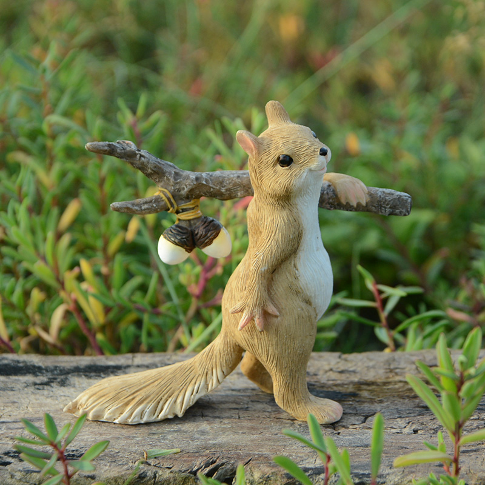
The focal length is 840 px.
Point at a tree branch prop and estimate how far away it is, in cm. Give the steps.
Location: (222, 183)
Edge pixels: (86, 147), (408, 208)
Size in pixels = sqrt((408 - 86)**2 + (208 - 147)**2) = 328 px
True size ~ 14.1 cm
Distance = focal length * true size / size in pixels = 840 * 14.1 / 328 = 36.1 cm
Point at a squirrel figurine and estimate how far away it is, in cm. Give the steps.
Location: (256, 293)
Edge pixels: (180, 414), (328, 150)
Size in pixels = sqrt((328 - 180)**2 + (414 - 150)**2) = 303 px
True size ~ 12.9 cm
Distance = focal length * true size / size in pixels = 840 * 12.9 / 303 = 35.8 cm
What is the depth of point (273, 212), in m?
0.35
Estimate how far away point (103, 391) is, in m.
0.37
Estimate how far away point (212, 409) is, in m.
0.39
